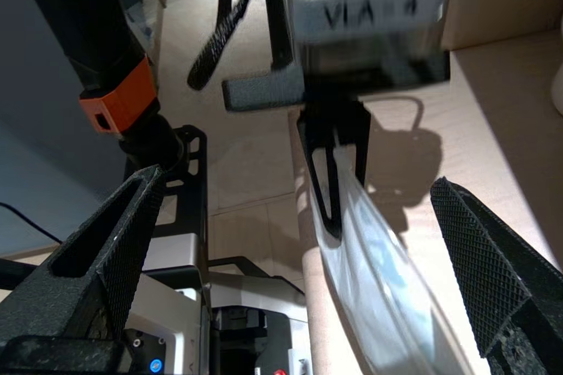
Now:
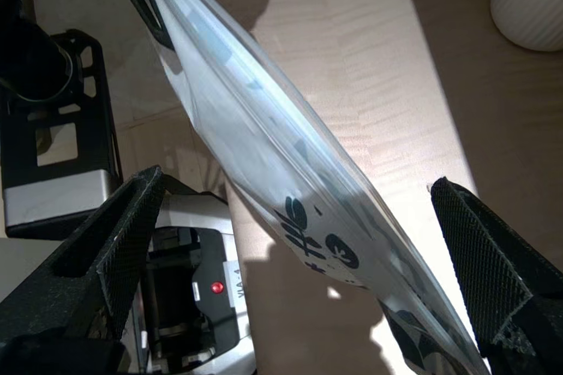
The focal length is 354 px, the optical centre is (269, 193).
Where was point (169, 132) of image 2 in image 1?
[248, 221]
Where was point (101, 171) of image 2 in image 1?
[192, 235]
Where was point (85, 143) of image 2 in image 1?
[183, 211]
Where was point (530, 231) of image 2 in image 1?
out of view
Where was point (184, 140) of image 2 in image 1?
[261, 229]
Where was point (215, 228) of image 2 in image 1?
[283, 312]
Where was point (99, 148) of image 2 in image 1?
[192, 216]
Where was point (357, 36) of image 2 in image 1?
[423, 121]
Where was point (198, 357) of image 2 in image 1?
out of view
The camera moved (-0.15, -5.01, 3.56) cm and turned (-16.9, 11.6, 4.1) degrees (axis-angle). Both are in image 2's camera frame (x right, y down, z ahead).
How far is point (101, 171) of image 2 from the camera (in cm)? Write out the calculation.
Same point in image 1: (192, 235)
Lens distortion: small
Without the rotation = (192, 235) rotated by (16.9, -11.6, -4.1) degrees = (111, 137)
Disparity in y = 137 - 171 = -34 px
Pixels from centre = 137 - 193 = -56 px
Depth = (focal length × move down - pixels from centre × move ahead) / disparity = (354 × (-5.01) - (-56) × 3.56) / (-34) = (-1773.54 - (-199.36)) / (-34) = -1574.18 / (-34) = 46.3 cm
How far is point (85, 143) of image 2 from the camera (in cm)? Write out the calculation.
Same point in image 1: (183, 211)
Lens distortion: small
Without the rotation = (183, 211) rotated by (16.9, -11.6, -4.1) degrees = (96, 112)
Disparity in y = 112 - 143 = -31 px
Pixels from centre = 112 - 193 = -81 px
Depth = (focal length × move down - pixels from centre × move ahead) / disparity = (354 × (-5.01) - (-81) × 3.56) / (-31) = (-1773.54 - (-288.36)) / (-31) = -1485.18 / (-31) = 47.9 cm
